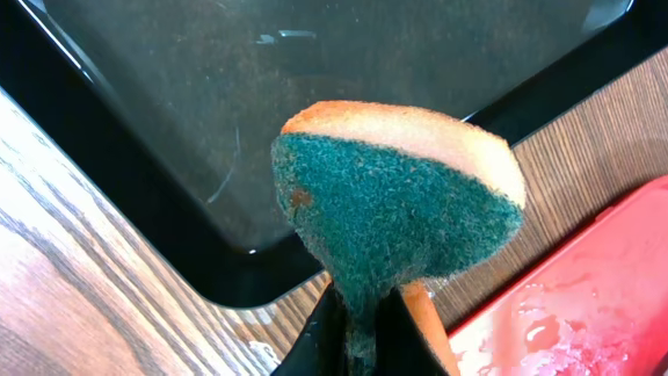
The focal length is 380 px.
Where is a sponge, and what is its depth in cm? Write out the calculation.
Pixel: (400, 186)
Edge pixels: (311, 252), (514, 159)
Span in pixels = √((514 - 311)² + (252 - 159)²) = 223 px
Physical span ≈ 4.6 cm
Depth = focal length · physical span / span in pixels = 380 · 4.6 / 223 = 7.8 cm
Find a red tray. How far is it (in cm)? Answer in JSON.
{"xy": [626, 295], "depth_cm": 25.7}
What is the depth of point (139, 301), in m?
0.200
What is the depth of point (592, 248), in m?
0.241
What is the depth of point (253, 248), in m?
0.196
